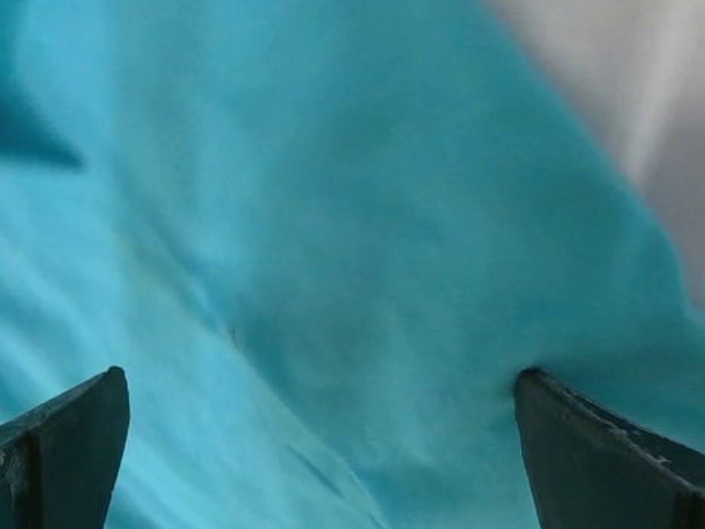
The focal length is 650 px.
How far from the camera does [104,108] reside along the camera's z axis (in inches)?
6.51

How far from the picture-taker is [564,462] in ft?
0.390

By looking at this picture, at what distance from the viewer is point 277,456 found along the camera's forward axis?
0.600ft

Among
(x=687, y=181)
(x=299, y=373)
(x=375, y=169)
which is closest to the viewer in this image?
(x=687, y=181)

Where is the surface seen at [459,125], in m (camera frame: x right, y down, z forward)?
(0.022, -0.028, 0.134)

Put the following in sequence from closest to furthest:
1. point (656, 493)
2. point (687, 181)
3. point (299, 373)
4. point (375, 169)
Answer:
point (656, 493) < point (687, 181) < point (375, 169) < point (299, 373)

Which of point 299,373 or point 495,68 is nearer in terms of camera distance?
point 495,68

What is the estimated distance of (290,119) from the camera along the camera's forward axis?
0.147 metres

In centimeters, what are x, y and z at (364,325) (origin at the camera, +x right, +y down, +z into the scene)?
(0.3, 1.5, 15.8)

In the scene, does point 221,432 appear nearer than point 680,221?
No

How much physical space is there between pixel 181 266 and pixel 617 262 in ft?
0.351

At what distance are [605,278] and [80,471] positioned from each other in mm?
108

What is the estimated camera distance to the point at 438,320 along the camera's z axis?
0.493 feet

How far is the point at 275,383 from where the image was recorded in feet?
0.570

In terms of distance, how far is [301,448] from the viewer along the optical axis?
178mm

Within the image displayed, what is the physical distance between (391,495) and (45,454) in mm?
96

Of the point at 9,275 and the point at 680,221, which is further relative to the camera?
the point at 9,275

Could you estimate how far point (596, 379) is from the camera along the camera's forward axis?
0.141 meters

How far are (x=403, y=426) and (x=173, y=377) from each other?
7.1 cm

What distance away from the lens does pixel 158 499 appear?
0.209m

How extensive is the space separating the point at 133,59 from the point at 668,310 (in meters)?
0.133

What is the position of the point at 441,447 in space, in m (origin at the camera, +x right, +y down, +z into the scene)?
(0.022, 0.045, 0.160)

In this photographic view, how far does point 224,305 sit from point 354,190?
0.050 meters
